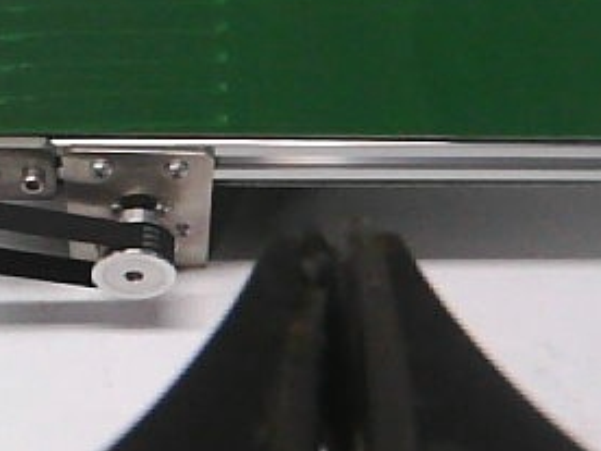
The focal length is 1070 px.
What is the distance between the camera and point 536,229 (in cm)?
43.1

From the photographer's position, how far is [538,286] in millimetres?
415

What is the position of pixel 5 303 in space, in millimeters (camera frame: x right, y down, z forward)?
(-105, 27, 394)

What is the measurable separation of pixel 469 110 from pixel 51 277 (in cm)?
15.2

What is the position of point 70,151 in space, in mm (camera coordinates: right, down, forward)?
(-74, -24, 348)

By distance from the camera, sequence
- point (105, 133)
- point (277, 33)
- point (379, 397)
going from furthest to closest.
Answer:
point (277, 33), point (105, 133), point (379, 397)

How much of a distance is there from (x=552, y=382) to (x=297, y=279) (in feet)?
1.02

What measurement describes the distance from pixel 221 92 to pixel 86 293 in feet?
0.30

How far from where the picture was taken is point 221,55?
37.6cm

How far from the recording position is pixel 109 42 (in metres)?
0.38

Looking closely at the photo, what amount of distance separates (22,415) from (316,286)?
0.960 ft

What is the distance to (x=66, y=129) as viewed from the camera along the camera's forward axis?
351 millimetres

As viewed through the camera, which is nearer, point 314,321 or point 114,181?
point 314,321

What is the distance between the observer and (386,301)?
0.315 ft

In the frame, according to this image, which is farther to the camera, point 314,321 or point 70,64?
point 70,64

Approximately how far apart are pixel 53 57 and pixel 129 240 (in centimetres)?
7.0

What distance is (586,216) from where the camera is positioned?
1.430ft

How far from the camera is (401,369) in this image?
0.279ft

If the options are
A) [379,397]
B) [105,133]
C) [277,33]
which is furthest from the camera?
[277,33]

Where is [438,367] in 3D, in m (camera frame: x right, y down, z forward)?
(0.011, 0.011, 0.085)

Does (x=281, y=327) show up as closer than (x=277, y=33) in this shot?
Yes

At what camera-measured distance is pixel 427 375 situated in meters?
0.08
